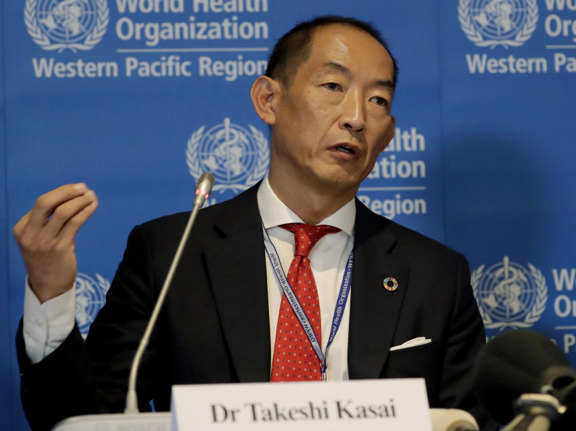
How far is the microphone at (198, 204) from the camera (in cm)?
405.8
